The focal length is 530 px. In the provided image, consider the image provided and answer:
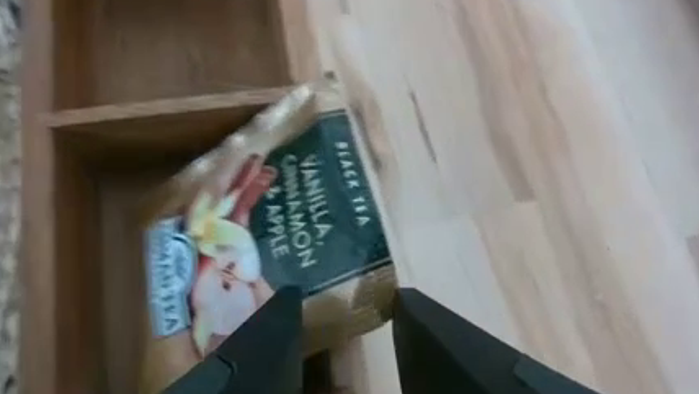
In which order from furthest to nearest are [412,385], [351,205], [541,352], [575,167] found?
[575,167], [541,352], [351,205], [412,385]

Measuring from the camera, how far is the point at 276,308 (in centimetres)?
9.2

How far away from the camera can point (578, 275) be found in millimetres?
189

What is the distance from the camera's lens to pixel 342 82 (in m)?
0.199

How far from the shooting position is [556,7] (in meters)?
0.220

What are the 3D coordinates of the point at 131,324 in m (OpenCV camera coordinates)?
(-0.066, 0.039, 0.154)

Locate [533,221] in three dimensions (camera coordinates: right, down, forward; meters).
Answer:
(0.064, 0.009, 0.193)

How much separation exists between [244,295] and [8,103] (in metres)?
0.120

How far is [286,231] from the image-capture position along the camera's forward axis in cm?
11.9

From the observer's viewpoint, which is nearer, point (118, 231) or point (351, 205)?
point (351, 205)

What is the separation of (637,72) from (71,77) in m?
0.203

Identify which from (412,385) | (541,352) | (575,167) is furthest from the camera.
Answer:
(575,167)

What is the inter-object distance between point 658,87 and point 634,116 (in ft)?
0.056

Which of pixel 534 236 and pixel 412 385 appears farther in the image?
pixel 534 236

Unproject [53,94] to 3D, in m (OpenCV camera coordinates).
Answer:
(-0.078, -0.027, 0.132)

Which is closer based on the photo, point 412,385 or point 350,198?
point 412,385

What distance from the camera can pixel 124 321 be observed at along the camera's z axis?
0.154m

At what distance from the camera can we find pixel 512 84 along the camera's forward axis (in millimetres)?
208

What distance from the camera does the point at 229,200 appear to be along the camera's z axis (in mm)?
127

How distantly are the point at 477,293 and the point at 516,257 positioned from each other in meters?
0.019

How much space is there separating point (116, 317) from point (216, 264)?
0.177 feet

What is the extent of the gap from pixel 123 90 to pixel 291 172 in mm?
88

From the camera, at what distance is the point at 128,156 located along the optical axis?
0.498 feet
